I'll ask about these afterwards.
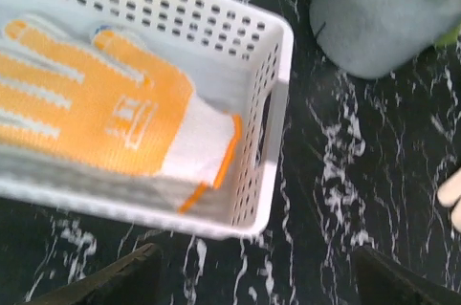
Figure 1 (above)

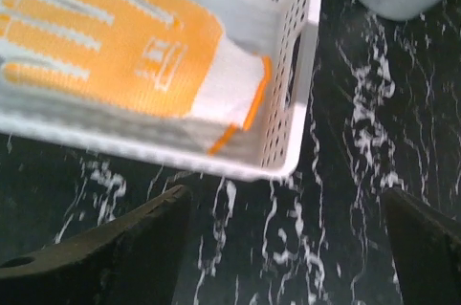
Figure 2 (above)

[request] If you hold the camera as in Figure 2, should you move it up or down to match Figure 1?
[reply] up
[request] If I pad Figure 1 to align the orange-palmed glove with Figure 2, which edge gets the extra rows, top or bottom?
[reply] bottom
